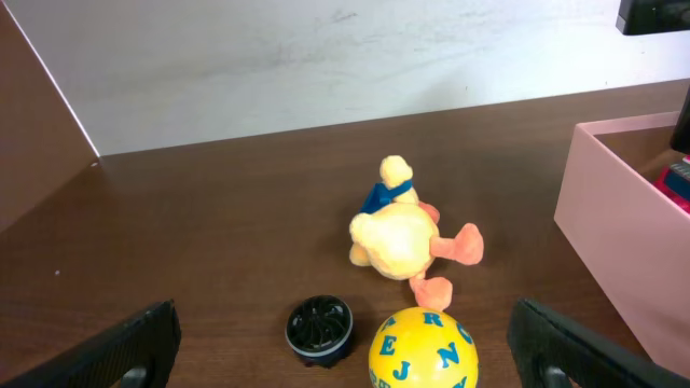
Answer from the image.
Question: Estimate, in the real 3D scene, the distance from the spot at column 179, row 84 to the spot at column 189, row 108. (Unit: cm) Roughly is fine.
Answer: 4 centimetres.

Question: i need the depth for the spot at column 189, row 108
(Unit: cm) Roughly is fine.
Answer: 62 centimetres.

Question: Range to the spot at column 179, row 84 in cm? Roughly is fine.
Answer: 60 centimetres.

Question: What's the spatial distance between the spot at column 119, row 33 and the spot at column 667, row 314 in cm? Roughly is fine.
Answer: 74 centimetres.

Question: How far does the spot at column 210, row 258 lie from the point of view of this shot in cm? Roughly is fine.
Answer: 38 centimetres.

